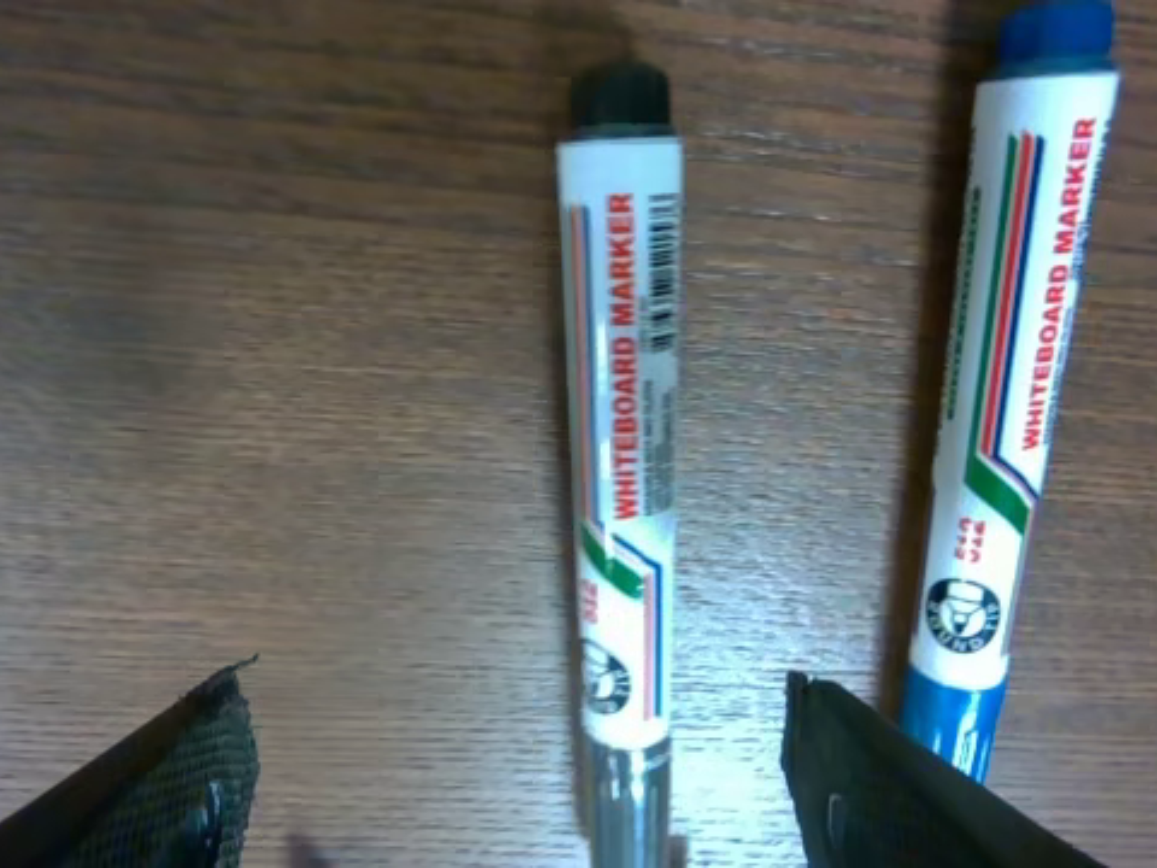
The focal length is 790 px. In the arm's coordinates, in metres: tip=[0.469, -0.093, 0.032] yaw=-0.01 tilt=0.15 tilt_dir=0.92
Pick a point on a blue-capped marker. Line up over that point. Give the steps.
Blue-capped marker: pixel (1049, 88)
Going straight down, the gripper lands at: (504, 569)
Offset right in the picture ≈ 0.069 m
Offset up in the picture ≈ 0.074 m
Picture right, in the arm's axes = (cos(yaw), sin(yaw)) = (cos(-0.01), sin(-0.01)) = (1.000, -0.010)
Picture up, in the arm's axes = (-sin(yaw), cos(yaw)) = (0.010, 1.000)
Move = offset right * picture right + offset up * picture up = 0.069 * (1.000, -0.010) + 0.074 * (0.010, 1.000) = (0.070, 0.073) m
Goal = tip + move = (0.469, -0.093) + (0.070, 0.073) = (0.539, -0.020) m
Length of the move = sqrt(0.070^2 + 0.073^2) = 0.101 m
Lined up already (within 0.02 m)? 0.101 >= 0.02, so no
